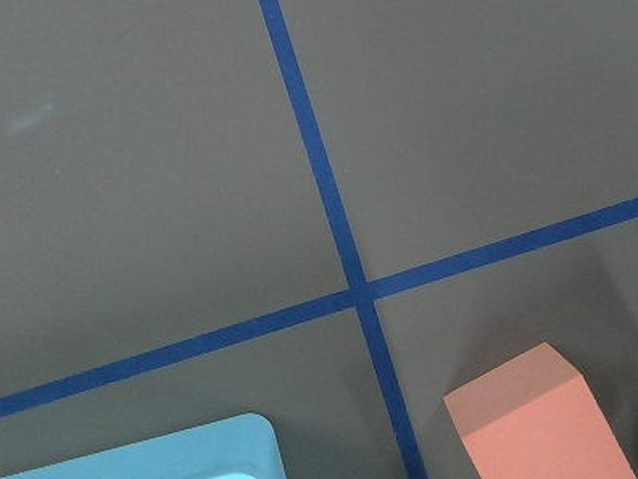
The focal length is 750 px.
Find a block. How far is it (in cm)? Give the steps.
Location: (540, 444)
Edge pixels: (482, 477), (602, 413)
Apparent size = √((602 − 482)² + (477 − 413)²) = 136 px
True size ≈ 6.0 cm
Depth = focal length × true size ÷ apparent size = 750 × 6.0 ÷ 136 = 33.1 cm
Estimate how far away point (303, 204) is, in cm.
39.4
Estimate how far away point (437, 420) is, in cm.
39.3
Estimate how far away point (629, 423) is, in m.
0.394
